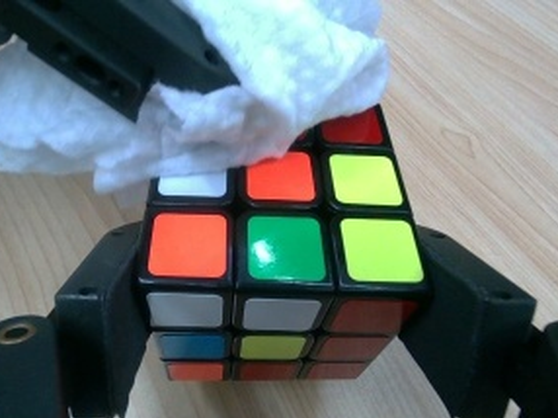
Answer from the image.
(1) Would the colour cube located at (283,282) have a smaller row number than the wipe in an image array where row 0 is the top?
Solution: No.
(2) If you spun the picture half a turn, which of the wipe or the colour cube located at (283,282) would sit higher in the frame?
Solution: The colour cube.
